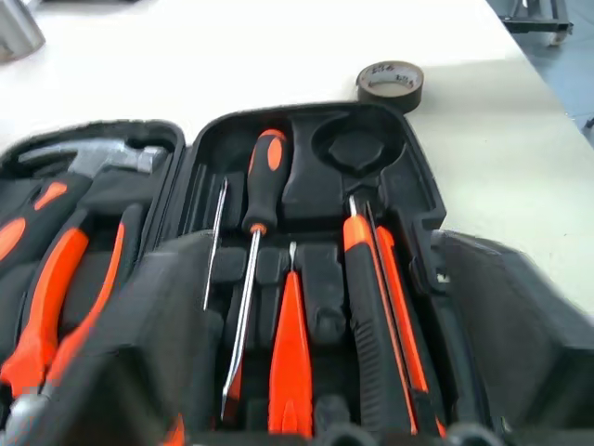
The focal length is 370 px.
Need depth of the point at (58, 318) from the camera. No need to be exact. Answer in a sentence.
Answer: From the viewpoint of this photo, the point at (58, 318) is 19 centimeters away.
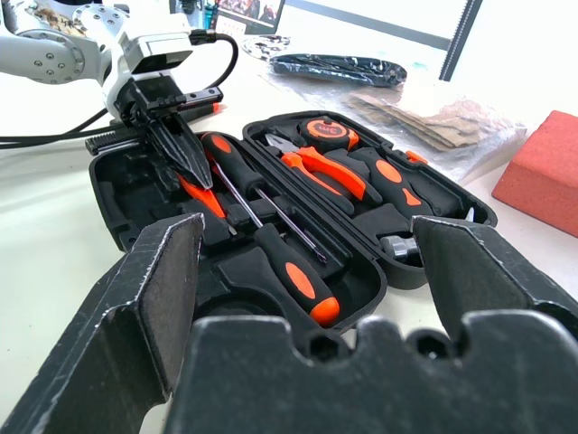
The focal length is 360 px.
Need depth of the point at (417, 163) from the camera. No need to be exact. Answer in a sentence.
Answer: From the viewpoint of this photo, the point at (417, 163) is 37 centimeters away.
